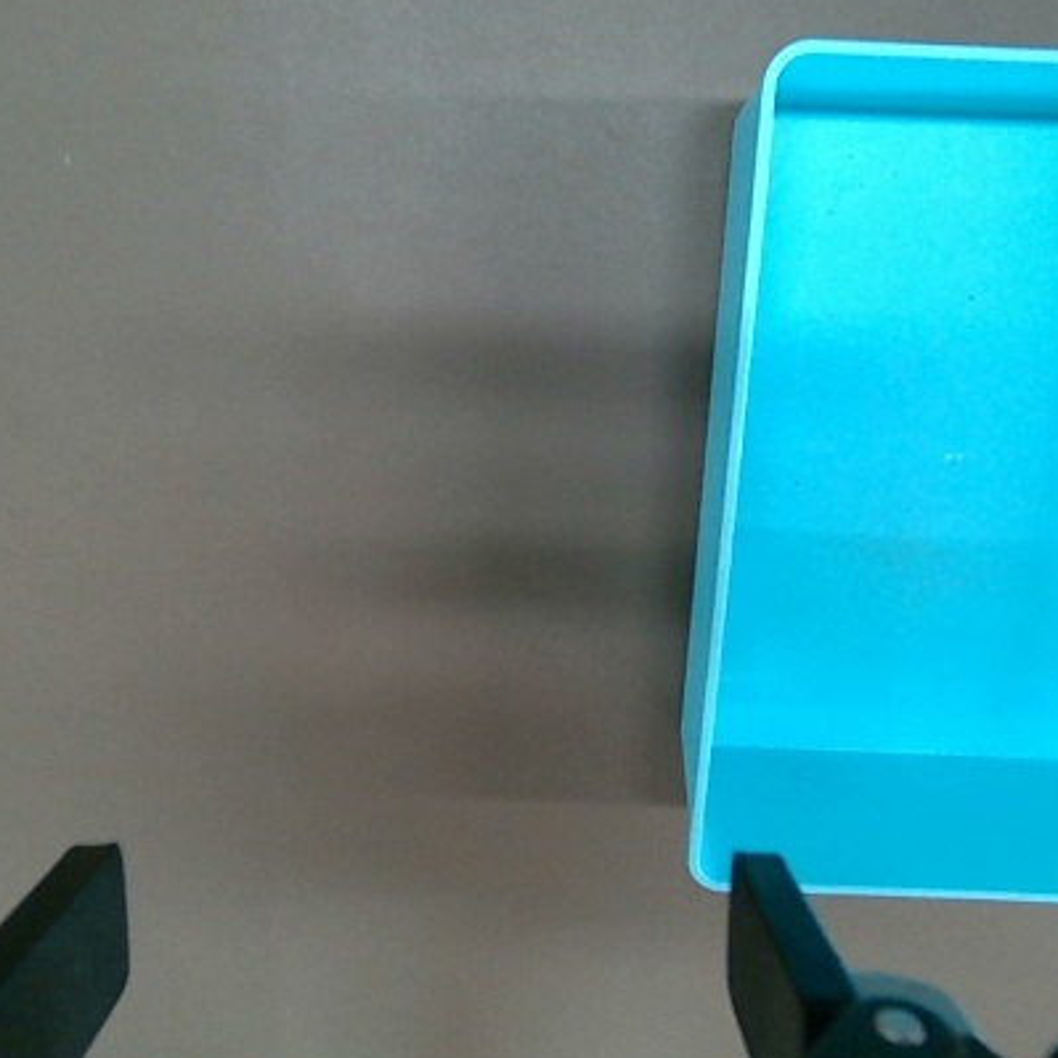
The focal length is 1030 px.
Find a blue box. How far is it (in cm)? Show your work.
Position in the image: (714, 661)
Edges: (1005, 900), (1044, 52)
Apparent size = √((1044 − 1005)² + (900 − 52)²) = 849 px
True size ≈ 32.2 cm
Depth = focal length × true size ÷ apparent size = 1030 × 32.2 ÷ 849 = 39.1 cm
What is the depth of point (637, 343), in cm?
45.7
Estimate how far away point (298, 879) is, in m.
0.542
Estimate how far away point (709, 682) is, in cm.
40.0
